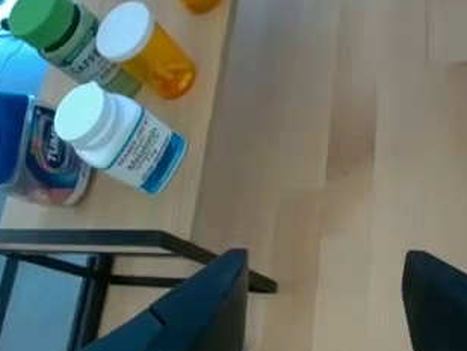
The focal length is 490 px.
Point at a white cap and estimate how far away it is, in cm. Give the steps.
Pixel: (126, 26)
Edge pixels: (102, 55), (147, 9)
Span in the image = sqrt((147 - 102)^2 + (55 - 9)^2) = 64 px
Real span: about 4.4 cm
Depth = focal length * real span / span in the image = 490 * 4.4 / 64 = 33.7 cm
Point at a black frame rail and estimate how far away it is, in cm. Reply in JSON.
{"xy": [26, 245], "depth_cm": 35.1}
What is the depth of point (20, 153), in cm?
32.6
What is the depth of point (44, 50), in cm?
34.3
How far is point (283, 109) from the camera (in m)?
0.517
